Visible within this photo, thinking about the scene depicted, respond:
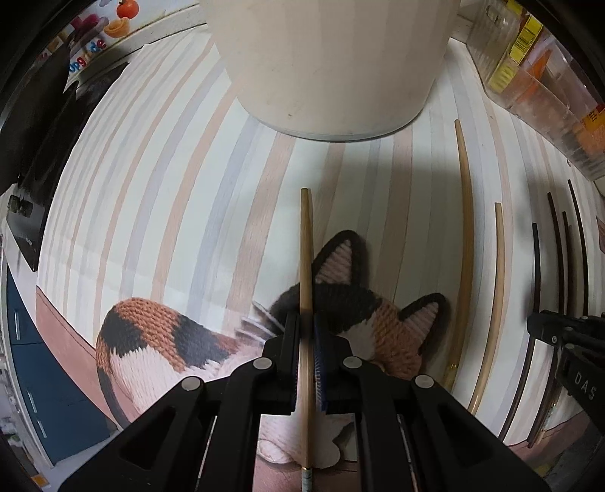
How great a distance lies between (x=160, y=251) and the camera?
6.09 inches

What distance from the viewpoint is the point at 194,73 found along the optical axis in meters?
0.185

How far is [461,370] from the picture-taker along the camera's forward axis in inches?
4.91

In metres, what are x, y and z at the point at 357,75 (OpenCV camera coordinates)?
(0.027, -0.096, 0.093)

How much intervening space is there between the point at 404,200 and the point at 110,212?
0.262 meters

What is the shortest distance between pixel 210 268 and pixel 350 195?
10.6 centimetres

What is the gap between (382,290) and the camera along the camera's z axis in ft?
0.449

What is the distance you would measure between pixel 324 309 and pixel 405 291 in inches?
2.07

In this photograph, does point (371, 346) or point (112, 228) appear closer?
point (371, 346)

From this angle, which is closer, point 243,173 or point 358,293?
point 358,293

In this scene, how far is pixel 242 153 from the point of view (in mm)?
160

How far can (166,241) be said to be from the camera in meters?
0.155

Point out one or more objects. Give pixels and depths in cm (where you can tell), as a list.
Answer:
- white printed sheet (91, 42)
- cream container (329, 64)
- light chopstick (306, 265): 13.8 cm

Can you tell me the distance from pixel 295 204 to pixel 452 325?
0.135m

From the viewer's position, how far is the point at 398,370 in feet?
0.406

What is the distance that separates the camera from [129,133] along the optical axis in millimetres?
181

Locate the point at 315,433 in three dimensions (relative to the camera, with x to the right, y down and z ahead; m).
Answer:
(0.007, 0.118, 0.122)

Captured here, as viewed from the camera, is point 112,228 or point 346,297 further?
point 112,228
